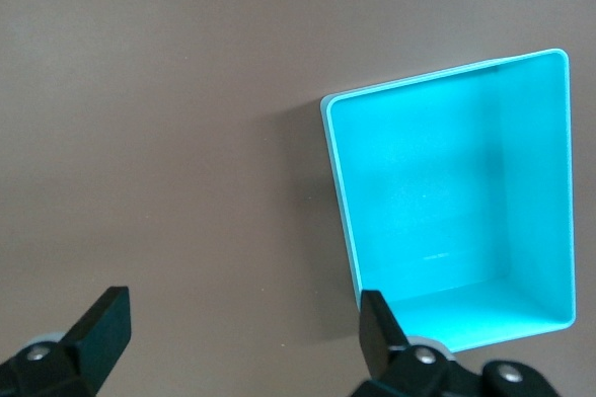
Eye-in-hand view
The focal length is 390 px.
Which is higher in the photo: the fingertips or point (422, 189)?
point (422, 189)
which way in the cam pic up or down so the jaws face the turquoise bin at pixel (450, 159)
up
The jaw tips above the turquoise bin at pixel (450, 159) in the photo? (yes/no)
no
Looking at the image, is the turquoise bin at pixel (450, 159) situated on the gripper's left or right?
right
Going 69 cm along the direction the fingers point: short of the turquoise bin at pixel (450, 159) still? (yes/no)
no
